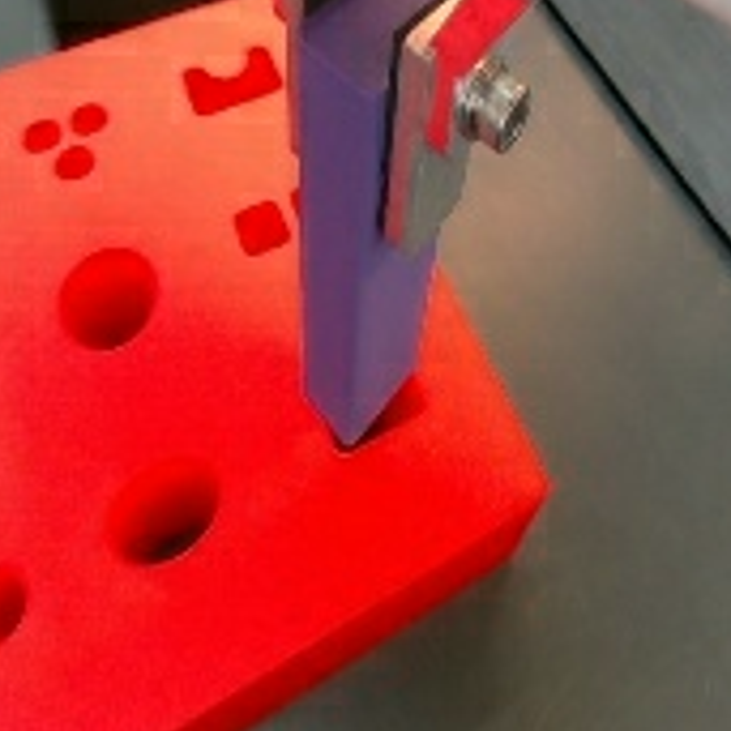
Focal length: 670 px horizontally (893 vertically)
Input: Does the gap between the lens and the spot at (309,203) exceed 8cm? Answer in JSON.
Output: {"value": true}
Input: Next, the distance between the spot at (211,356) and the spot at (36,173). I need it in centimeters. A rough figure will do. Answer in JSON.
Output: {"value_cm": 10}
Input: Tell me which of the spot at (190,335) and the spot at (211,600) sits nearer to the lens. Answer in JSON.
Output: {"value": "spot at (211,600)"}
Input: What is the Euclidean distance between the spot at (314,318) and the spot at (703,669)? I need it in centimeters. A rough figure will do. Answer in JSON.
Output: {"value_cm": 19}
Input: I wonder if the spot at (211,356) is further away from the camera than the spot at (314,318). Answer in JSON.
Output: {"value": true}
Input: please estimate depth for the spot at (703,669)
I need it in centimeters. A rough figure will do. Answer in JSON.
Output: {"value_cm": 26}
